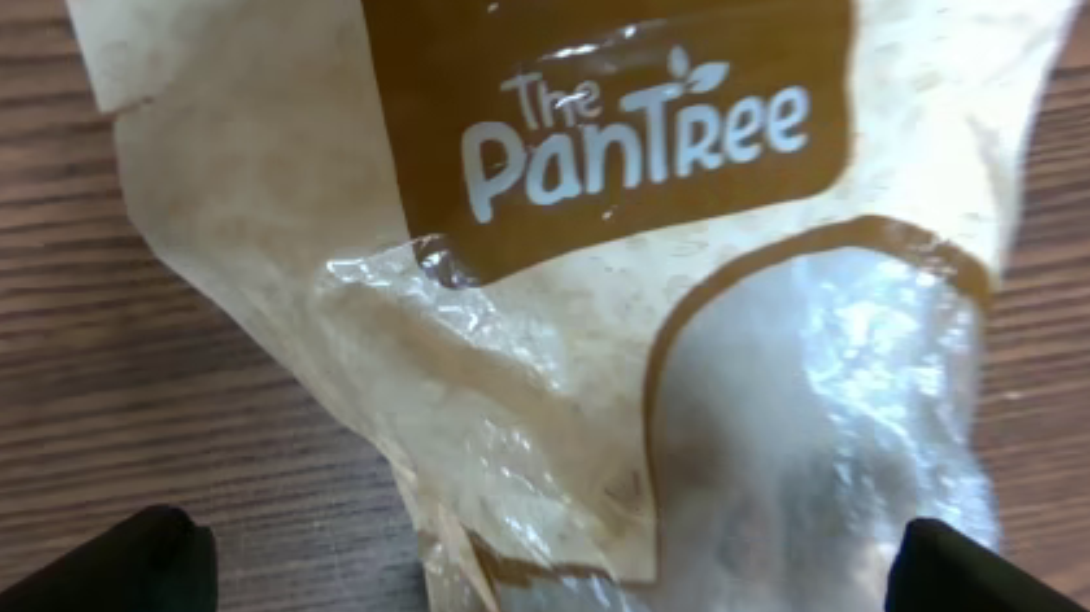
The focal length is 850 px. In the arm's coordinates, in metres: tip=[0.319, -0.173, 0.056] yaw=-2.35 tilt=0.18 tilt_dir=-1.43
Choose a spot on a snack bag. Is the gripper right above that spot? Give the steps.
Snack bag: pixel (621, 283)
Going straight down, the gripper lands at: (517, 431)
Error right in the image ~ 0.016 m
Error up in the image ~ 0.020 m
Image right, in the arm's axes = (cos(yaw), sin(yaw)) = (cos(-2.35), sin(-2.35)) = (-0.703, -0.711)
Image up, in the arm's axes = (-sin(yaw), cos(yaw)) = (0.711, -0.703)
Move = error right * image right + error up * image up = 0.016 * (-0.703, -0.711) + 0.020 * (0.711, -0.703) = (0.003, -0.025) m
Goal = tip + move = (0.319, -0.173) + (0.003, -0.025) = (0.322, -0.198) m
Length of the move = sqrt(0.003**2 + (-0.025)**2) = 0.025 m
Lined up (within 0.02 m)? 0.025 >= 0.02, so no
